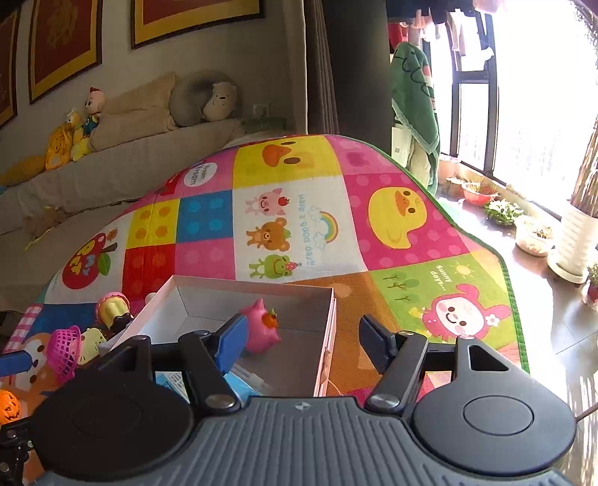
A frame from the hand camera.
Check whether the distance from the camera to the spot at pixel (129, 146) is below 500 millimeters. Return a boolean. false
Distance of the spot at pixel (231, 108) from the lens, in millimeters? 1103 millimeters
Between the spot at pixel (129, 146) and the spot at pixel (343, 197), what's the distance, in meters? 1.08 meters
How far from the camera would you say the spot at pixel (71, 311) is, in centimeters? 35 centimeters
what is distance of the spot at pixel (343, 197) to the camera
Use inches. 19 inches
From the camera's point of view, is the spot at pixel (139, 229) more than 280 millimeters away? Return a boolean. true
